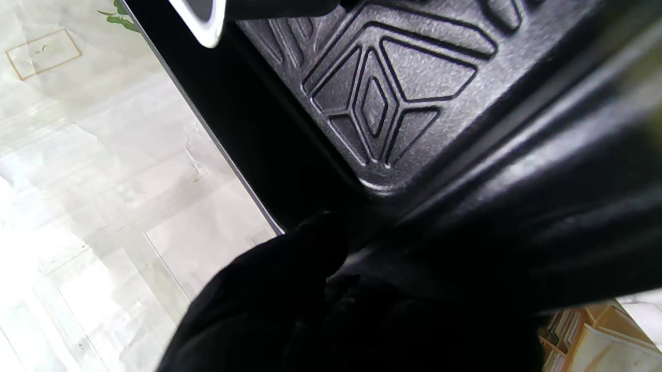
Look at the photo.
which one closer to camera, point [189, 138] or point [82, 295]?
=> Point [82, 295]
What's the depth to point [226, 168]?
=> Approximately 59.2 cm
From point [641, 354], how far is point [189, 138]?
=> Approximately 118.2 cm
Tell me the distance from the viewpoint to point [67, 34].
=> Approximately 62.6 cm
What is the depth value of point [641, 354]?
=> Approximately 67.0 cm
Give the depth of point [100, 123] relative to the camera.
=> Approximately 57.9 cm
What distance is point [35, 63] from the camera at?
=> Approximately 59.8 cm
